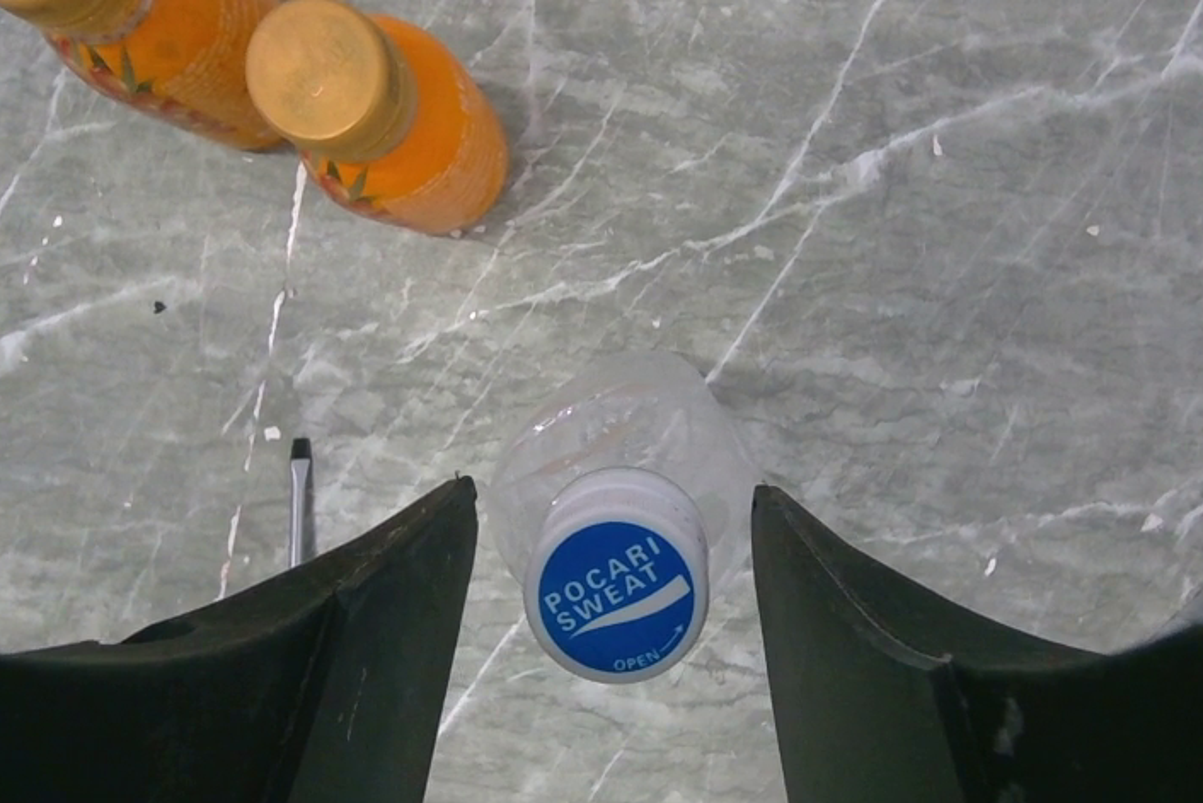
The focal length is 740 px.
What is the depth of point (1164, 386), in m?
0.323
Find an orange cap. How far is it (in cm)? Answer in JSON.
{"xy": [326, 72], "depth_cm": 19.6}
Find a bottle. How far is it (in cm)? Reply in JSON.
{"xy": [367, 94], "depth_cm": 19.6}
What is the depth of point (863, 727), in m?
0.074
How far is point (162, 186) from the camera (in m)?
0.315
